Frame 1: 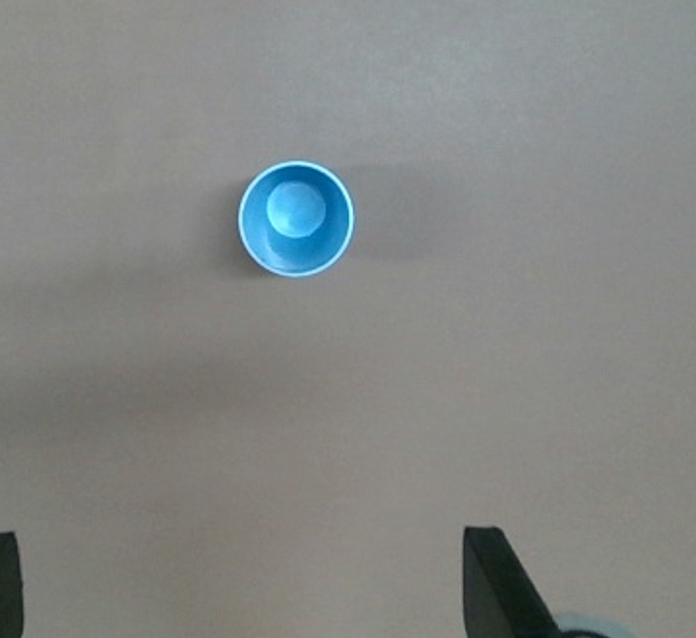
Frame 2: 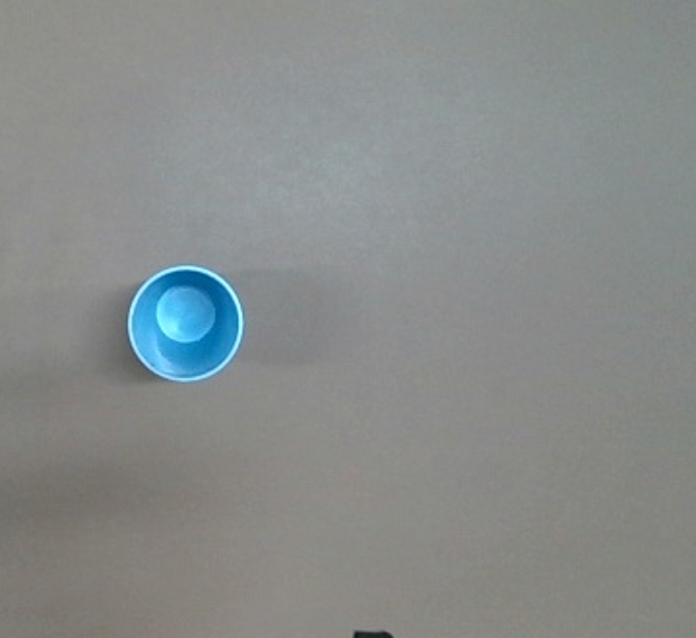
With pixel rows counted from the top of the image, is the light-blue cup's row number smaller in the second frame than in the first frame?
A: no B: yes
A
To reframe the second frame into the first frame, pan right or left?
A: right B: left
B
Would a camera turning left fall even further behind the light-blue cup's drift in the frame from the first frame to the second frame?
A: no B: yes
A
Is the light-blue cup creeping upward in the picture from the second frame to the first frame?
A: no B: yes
B
